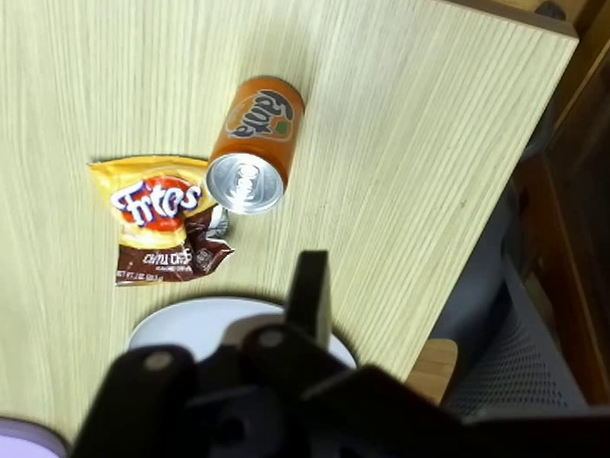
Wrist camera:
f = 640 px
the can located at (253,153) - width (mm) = 53
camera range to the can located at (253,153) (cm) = 43.3
